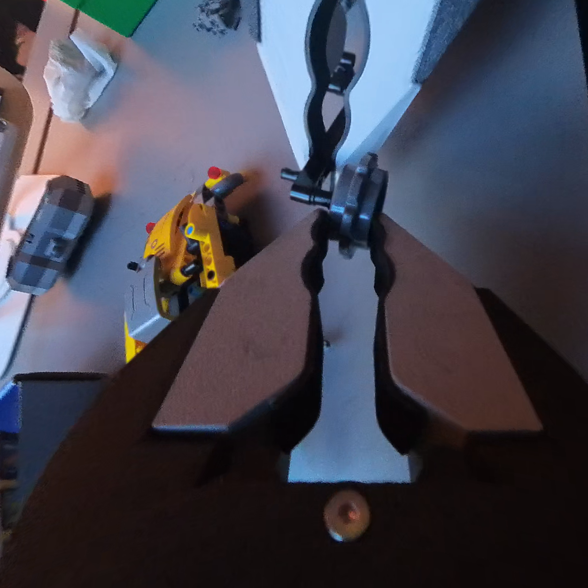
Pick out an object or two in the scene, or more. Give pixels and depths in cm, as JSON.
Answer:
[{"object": "dark grey wheel", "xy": [359, 207], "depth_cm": 12.2}]

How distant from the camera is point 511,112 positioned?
0.144 meters

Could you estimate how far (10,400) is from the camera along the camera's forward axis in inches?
11.38

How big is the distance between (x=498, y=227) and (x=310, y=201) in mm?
78

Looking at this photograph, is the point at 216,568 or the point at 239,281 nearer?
the point at 216,568

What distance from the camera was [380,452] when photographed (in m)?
0.166

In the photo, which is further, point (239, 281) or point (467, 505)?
point (239, 281)

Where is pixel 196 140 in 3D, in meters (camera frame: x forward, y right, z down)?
(0.298, -0.074, -0.122)

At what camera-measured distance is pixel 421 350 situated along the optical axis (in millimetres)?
77

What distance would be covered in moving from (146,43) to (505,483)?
475 mm

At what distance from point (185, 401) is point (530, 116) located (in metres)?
0.163

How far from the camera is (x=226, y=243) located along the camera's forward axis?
0.212 meters

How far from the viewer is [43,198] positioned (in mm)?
360

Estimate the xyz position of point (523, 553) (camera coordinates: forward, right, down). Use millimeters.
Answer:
(47, 29, 31)

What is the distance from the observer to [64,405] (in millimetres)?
285

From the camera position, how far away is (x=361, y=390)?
0.578ft

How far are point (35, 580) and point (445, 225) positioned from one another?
0.512ft
